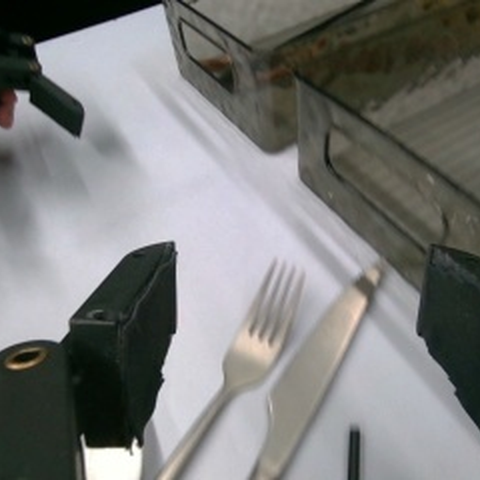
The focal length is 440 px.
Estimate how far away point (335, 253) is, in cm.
24.6
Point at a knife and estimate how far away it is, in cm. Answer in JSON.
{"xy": [295, 395], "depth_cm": 19.3}
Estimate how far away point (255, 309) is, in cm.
22.7
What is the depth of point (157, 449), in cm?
18.8
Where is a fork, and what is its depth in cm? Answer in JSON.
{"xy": [251, 355], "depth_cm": 20.9}
